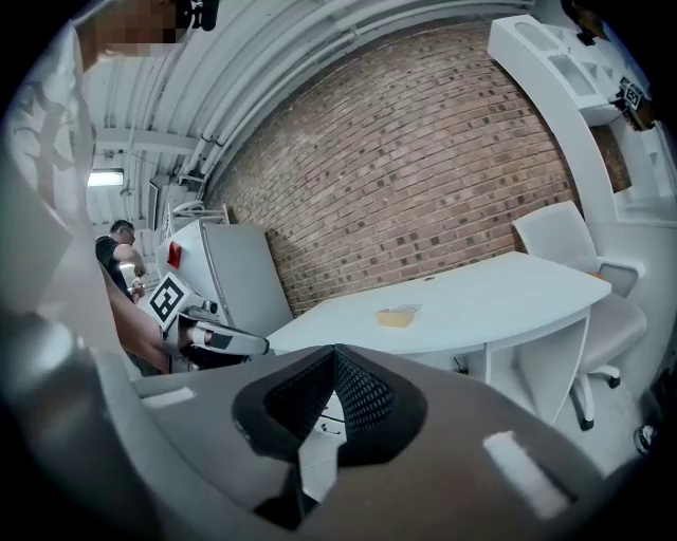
Give an estimate of the distance between the surface at <221, 252> and the surface at <278, 128>.
A) 3.62 m
B) 6.45 m
C) 1.14 m
D) 2.04 m
C) 1.14 m
Give an estimate of the distance between the surface at <251, 348> and the surface at <387, 300>.
A) 0.32 m
B) 0.16 m
C) 0.62 m
C) 0.62 m
Give an estimate of the distance between the surface at <325, 188> and the surface at <389, 380>.
A) 0.37 m
B) 1.94 m
C) 1.11 m
D) 0.64 m
C) 1.11 m
